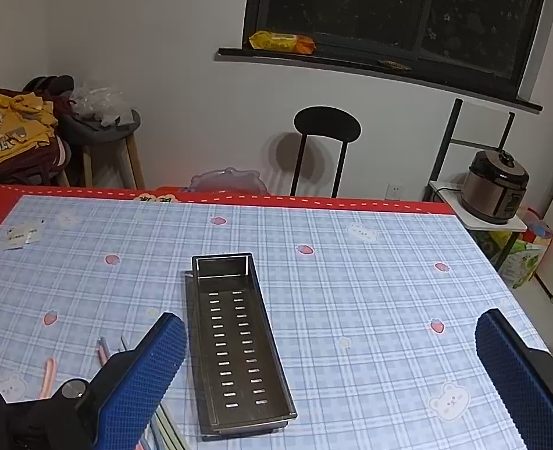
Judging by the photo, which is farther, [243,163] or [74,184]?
[243,163]

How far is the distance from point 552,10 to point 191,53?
169.4cm

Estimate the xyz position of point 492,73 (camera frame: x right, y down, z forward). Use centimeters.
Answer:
(106.0, -76.3, 144.0)

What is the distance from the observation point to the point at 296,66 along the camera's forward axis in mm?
1292

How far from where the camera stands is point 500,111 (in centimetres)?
142.0

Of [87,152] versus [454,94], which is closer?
[87,152]

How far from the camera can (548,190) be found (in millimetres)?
1717

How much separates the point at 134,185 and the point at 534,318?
80.57 inches

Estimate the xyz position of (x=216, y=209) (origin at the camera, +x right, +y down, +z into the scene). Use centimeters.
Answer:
(-12.5, -3.2, 73.7)

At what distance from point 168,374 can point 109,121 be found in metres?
1.214

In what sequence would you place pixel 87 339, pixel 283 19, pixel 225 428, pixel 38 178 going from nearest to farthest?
pixel 225 428
pixel 87 339
pixel 38 178
pixel 283 19

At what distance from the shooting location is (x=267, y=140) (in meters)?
1.468

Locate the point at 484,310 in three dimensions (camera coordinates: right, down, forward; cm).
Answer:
(36.4, 15.8, 54.8)

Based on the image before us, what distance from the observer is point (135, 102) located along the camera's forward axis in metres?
1.320

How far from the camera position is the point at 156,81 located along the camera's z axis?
4.215 ft

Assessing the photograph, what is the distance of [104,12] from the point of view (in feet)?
3.612

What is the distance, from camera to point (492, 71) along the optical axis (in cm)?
143.6

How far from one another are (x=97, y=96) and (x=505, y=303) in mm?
1326

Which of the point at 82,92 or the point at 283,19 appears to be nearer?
the point at 82,92

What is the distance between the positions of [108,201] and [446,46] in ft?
4.987

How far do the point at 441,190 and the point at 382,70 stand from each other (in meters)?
0.635

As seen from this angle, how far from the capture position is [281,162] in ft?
5.030

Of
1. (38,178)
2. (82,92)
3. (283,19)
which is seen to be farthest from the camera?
(283,19)
